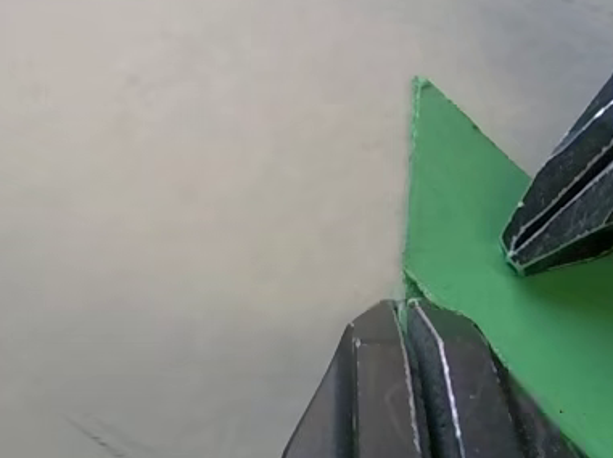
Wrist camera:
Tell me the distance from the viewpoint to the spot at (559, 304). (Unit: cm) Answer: 11.0 cm
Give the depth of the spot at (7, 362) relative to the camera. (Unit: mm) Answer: 113 mm
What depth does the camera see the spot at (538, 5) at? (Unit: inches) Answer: 6.7 in
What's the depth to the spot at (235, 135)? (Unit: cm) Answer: 14.2 cm
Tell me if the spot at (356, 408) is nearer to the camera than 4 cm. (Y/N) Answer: N
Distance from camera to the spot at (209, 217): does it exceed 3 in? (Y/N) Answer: Y
